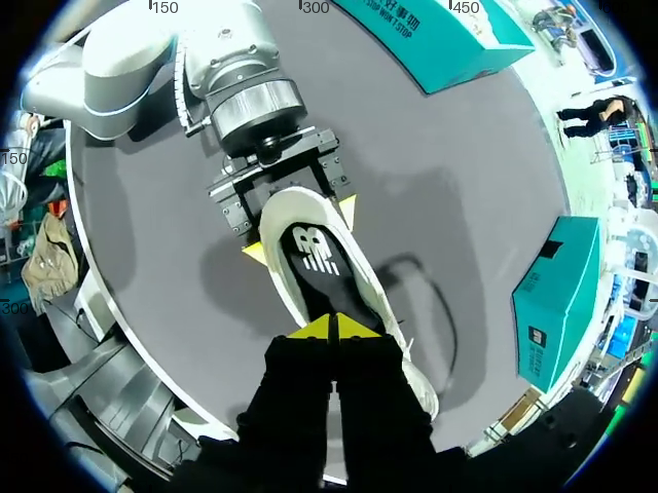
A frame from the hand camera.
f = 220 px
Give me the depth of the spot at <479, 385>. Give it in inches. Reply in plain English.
The spot at <479, 385> sits about 13.0 inches away.

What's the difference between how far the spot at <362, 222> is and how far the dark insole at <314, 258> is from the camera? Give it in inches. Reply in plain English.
About 1.8 inches.

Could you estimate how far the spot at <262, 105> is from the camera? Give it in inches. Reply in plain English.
Roughly 4.2 inches.

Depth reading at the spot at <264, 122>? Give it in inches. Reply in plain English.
4.4 inches from the camera.

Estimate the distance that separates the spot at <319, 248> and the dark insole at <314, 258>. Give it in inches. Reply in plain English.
Estimated: 0.5 inches.

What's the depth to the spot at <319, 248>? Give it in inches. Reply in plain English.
Depth: 8.4 inches.

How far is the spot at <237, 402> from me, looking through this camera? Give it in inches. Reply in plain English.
It's about 10.2 inches away.

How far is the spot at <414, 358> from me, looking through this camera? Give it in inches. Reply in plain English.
It's roughly 11.5 inches from the lens.

